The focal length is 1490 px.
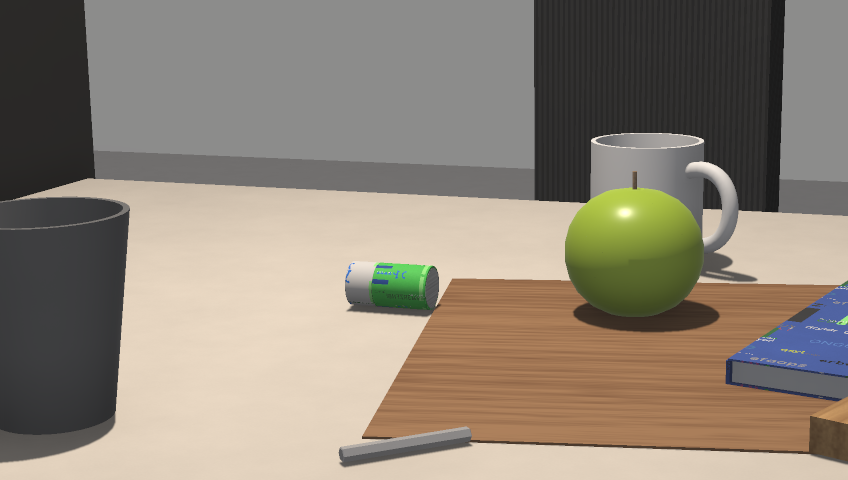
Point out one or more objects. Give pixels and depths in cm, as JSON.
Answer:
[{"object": "battery", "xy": [392, 285], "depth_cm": 86.5}, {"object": "cup", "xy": [60, 312], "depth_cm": 65.5}]

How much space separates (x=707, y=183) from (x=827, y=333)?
1.52 metres

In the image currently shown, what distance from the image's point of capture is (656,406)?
2.267ft

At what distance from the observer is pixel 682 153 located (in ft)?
3.07

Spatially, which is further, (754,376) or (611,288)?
(611,288)

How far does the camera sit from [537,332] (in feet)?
2.69

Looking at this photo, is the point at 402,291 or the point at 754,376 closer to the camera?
the point at 754,376

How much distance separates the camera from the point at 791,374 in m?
0.70

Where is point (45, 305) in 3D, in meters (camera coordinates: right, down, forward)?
(-0.165, 0.029, 0.652)

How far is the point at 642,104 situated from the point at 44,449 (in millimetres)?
1722

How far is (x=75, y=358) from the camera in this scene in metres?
0.67

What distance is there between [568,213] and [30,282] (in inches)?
23.23

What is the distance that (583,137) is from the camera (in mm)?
2317

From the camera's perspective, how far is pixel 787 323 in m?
0.78

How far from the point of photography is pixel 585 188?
2332 mm

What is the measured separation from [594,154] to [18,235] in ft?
1.41

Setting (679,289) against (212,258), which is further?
(212,258)

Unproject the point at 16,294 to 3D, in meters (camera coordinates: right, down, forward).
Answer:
(-0.177, 0.024, 0.649)
